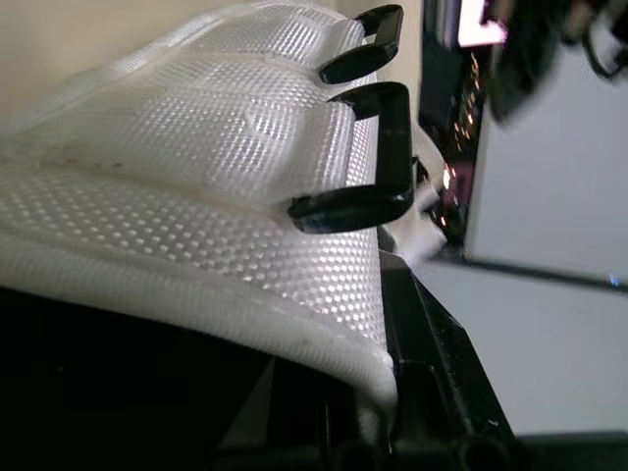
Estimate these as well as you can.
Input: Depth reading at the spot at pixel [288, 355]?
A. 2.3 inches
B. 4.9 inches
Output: A.
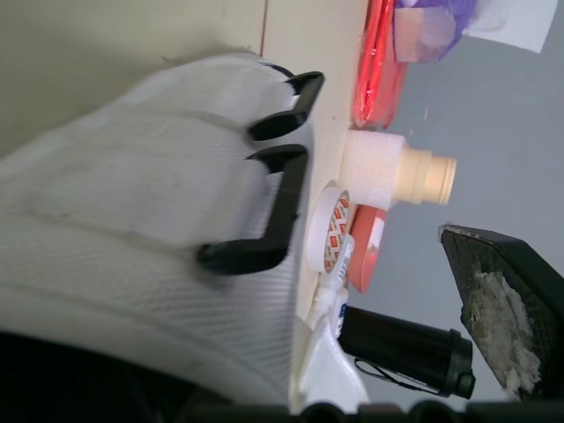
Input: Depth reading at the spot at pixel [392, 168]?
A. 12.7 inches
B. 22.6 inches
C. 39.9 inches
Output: A.
